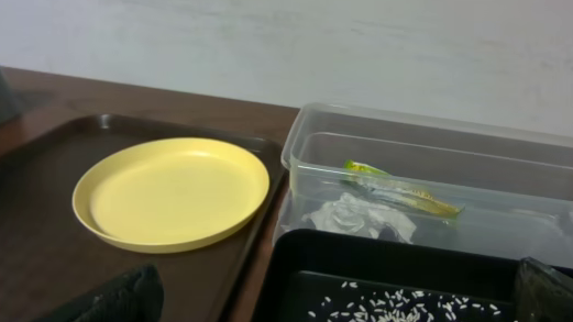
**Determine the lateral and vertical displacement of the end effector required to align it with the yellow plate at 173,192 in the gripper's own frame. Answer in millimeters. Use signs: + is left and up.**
(+168, -115)

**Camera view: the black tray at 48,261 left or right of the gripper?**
left

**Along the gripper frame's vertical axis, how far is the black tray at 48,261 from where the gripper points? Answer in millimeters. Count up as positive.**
-124

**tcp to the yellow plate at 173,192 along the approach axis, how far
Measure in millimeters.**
257

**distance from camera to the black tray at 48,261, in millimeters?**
291

